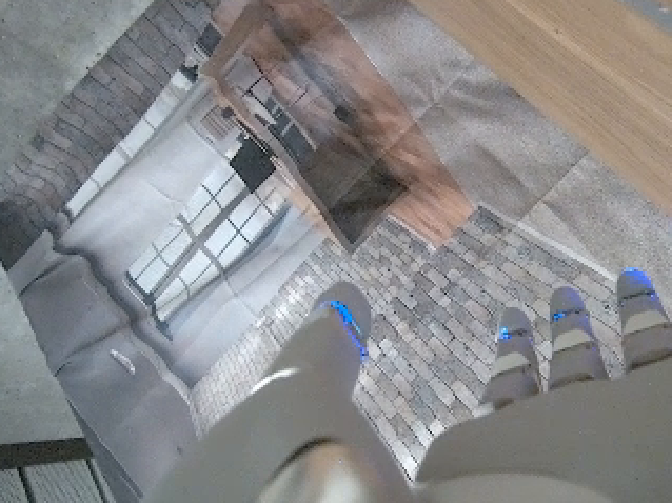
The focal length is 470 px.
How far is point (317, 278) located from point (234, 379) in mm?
191

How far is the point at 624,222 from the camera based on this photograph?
50.7cm

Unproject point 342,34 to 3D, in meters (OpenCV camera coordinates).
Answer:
(0.019, -0.318, 0.772)

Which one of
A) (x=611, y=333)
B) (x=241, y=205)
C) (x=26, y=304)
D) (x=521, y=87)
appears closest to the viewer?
(x=611, y=333)

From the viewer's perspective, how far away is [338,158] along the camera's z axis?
2.433ft

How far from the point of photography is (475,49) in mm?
608

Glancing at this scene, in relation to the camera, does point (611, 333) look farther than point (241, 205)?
No

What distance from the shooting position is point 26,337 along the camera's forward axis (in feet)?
4.681

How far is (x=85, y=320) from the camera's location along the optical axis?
3.030 ft

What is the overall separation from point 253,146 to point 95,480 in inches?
53.36

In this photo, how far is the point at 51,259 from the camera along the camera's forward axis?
0.987 m

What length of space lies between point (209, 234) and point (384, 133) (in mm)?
329

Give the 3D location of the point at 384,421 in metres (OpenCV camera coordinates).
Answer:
(0.068, 0.208, 0.616)

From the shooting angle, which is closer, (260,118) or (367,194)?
(367,194)

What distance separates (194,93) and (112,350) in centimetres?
42.0

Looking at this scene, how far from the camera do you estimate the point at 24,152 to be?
107.5cm

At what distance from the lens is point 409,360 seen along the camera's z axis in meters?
0.614

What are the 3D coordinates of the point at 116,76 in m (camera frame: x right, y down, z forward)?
(-0.387, -0.299, 1.005)

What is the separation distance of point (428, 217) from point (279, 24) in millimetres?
436

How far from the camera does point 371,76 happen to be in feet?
2.421

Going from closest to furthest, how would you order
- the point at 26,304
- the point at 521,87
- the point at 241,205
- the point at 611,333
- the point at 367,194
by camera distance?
the point at 611,333 < the point at 521,87 < the point at 367,194 < the point at 241,205 < the point at 26,304

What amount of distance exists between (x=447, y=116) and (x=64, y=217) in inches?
28.96

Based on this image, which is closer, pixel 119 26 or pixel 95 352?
pixel 95 352
